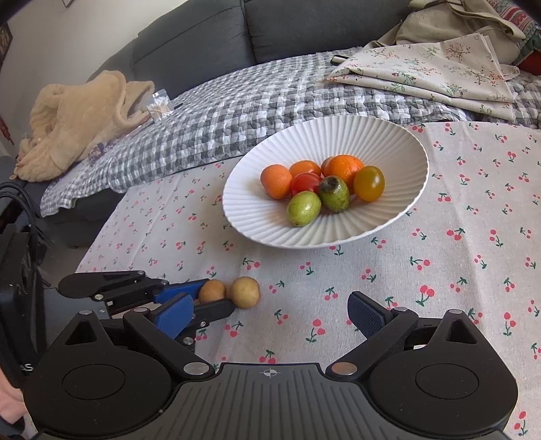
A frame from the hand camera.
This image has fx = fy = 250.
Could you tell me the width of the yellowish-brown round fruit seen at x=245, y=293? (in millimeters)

27 mm.

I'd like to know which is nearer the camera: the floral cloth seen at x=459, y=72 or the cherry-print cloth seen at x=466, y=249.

The cherry-print cloth.

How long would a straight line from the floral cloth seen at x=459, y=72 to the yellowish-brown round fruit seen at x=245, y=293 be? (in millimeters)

477 mm.

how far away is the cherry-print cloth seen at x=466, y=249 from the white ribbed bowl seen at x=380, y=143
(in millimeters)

155 mm.

